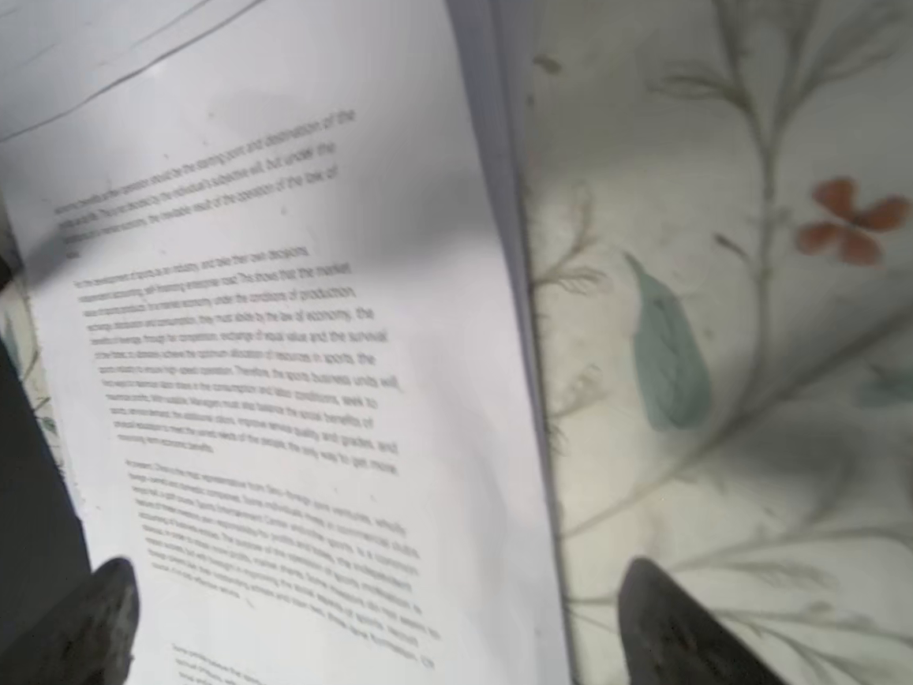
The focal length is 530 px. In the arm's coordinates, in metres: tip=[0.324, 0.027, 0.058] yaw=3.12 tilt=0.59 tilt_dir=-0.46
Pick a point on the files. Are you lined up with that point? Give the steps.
Files: at (263, 237)
Where the gripper would land: (474, 461)
Error right in the picture ≈ -0.065 m
Error up in the picture ≈ 0.049 m
Picture right, in the arm's axes = (cos(yaw), sin(yaw)) = (cos(3.12), sin(3.12)) = (-1.000, 0.022)
Picture up, in the arm's axes = (-sin(yaw), cos(yaw)) = (-0.022, -1.000)
Move = error right × picture right + error up × picture up = -0.065 × (-1.000, 0.022) + 0.049 × (-0.022, -1.000) = (0.064, -0.050) m
New position = tip + move = (0.324, 0.027) + (0.064, -0.050) = (0.388, -0.023) m
Length of the move = √(0.064² + (-0.050)²) = 0.081 m
Lined up (within 0.02 m)? 0.081 ≥ 0.02, so no
